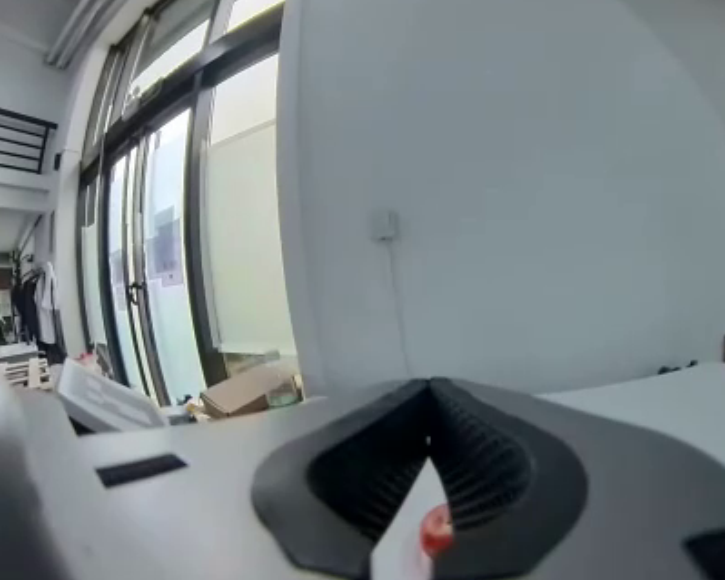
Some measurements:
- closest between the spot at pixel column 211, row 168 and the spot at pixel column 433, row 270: the spot at pixel column 433, row 270
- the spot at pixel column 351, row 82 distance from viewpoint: 77.7 centimeters
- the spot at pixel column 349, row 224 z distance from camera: 84.6 centimeters
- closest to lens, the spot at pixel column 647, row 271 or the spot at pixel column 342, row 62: the spot at pixel column 647, row 271
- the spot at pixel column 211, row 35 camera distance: 140.5 centimeters
